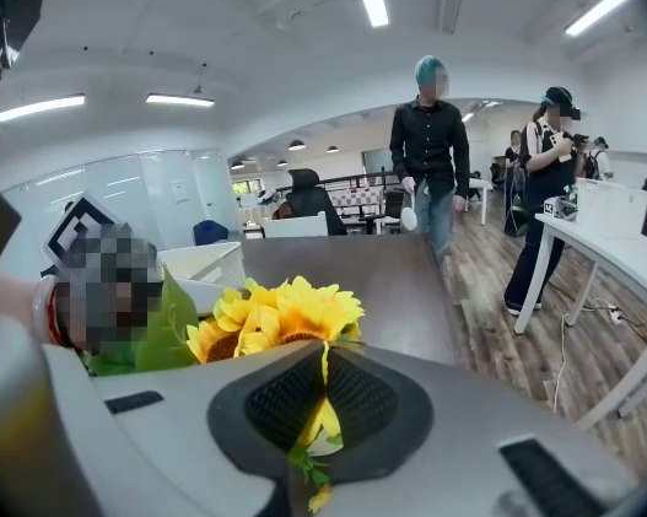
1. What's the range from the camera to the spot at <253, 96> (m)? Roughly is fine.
3.11
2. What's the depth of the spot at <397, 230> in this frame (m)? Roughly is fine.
2.63
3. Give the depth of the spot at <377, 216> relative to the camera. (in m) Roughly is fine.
1.47
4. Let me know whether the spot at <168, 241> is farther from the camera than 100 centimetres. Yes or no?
yes
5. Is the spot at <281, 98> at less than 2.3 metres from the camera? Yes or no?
no
